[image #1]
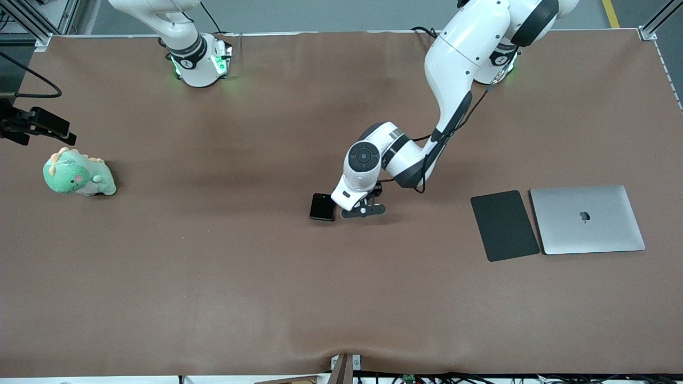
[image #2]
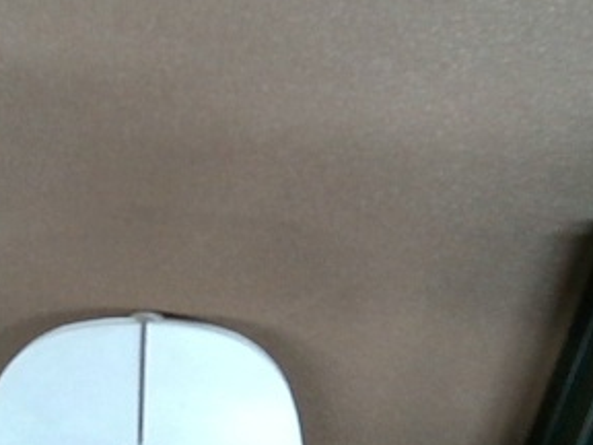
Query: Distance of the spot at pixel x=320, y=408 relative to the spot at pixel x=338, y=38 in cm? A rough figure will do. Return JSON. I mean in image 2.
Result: {"result_cm": 7}
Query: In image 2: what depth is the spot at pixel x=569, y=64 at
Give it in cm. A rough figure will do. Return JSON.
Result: {"result_cm": 15}
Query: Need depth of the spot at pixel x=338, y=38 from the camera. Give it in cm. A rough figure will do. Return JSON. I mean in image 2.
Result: {"result_cm": 14}
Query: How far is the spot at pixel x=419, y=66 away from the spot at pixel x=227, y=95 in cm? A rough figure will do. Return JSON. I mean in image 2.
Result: {"result_cm": 3}
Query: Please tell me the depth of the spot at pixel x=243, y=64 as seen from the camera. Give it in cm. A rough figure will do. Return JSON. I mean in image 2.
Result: {"result_cm": 14}
